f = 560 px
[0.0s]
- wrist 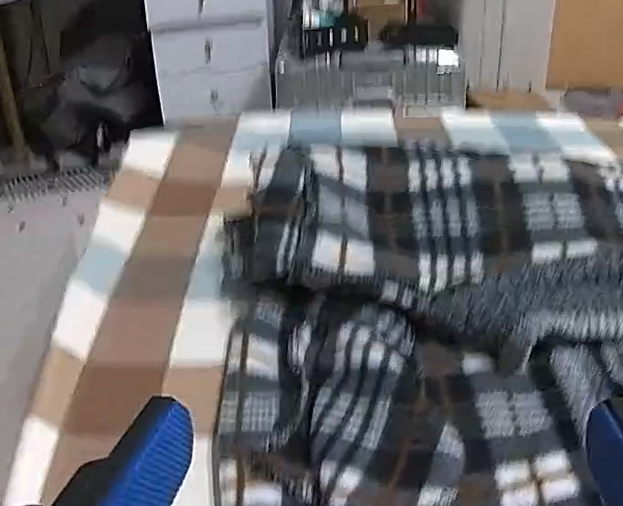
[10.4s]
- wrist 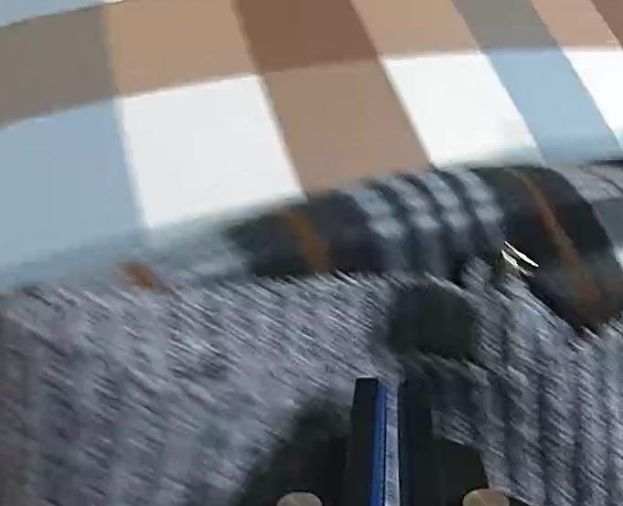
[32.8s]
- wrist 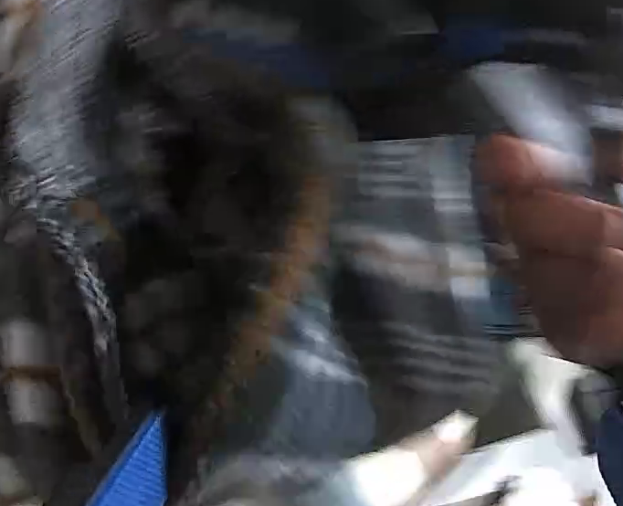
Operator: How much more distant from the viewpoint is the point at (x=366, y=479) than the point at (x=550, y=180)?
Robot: 16.3 centimeters
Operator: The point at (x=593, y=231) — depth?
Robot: 15.4 centimeters
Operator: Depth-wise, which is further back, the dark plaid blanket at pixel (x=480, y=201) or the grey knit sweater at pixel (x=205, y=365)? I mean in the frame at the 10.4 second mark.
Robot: the dark plaid blanket
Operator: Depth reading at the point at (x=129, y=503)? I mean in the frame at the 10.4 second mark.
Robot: 12.0 centimeters
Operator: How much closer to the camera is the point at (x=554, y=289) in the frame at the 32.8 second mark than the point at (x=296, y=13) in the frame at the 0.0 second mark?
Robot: 108.9 centimeters
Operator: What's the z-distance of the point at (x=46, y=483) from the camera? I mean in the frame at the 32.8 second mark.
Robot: 15.7 centimeters
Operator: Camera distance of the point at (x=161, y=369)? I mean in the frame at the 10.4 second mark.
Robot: 12.8 centimeters
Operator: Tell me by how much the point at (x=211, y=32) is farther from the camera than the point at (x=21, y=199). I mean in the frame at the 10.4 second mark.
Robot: 5.1 centimeters
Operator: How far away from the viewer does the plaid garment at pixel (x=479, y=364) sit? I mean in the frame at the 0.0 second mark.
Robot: 34.2 centimeters
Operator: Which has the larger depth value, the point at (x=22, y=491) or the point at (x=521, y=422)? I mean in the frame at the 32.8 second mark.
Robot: the point at (x=521, y=422)
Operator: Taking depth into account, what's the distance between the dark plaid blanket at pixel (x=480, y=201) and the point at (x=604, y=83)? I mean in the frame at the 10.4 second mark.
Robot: 20.2 centimeters
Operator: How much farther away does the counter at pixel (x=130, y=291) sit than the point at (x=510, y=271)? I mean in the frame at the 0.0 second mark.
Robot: 6.1 centimeters
